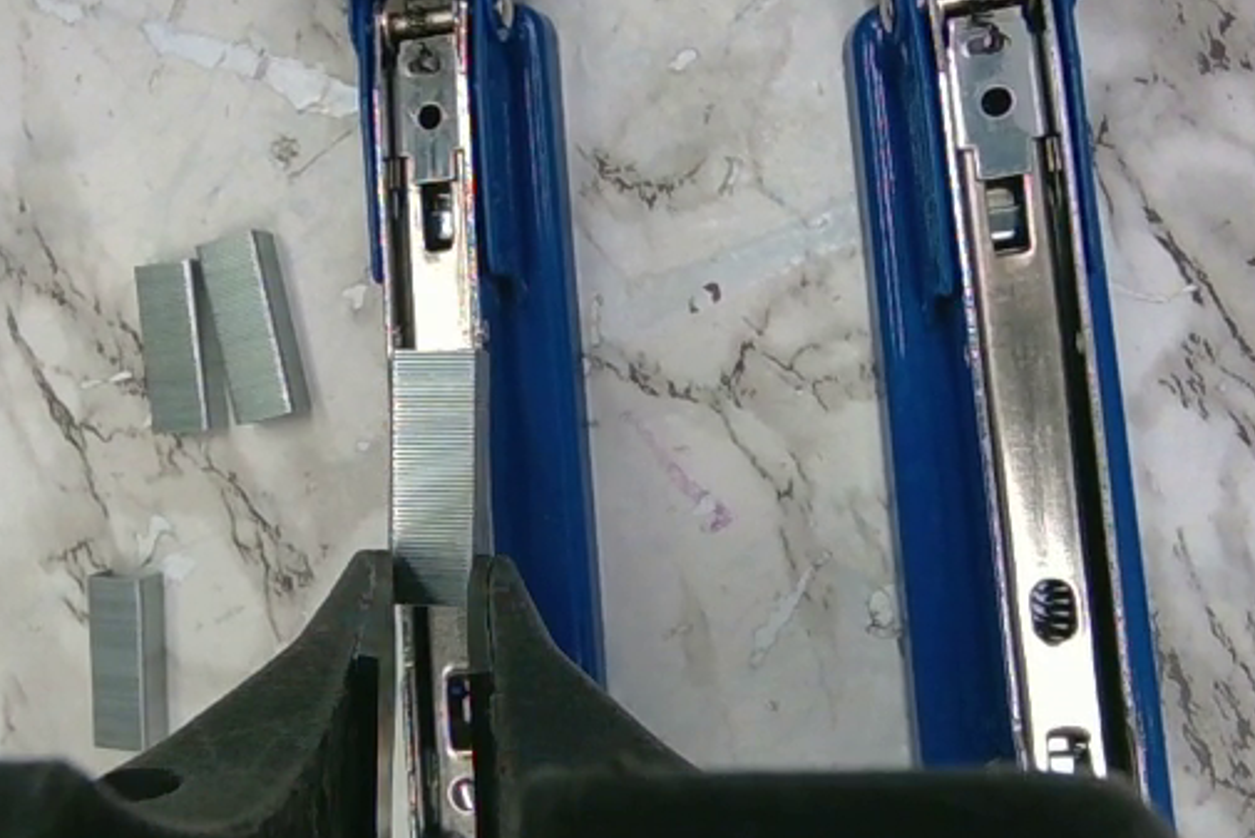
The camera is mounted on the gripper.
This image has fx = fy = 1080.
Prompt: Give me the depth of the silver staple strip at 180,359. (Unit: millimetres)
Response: Roughly 206 millimetres

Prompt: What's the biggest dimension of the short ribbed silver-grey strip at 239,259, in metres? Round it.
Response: Roughly 0.03 metres

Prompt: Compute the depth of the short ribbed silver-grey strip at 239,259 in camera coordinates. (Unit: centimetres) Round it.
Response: Roughly 20 centimetres

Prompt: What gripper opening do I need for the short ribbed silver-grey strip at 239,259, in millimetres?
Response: Roughly 15 millimetres

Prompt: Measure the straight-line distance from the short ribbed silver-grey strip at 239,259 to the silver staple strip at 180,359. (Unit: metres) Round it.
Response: Roughly 0.02 metres

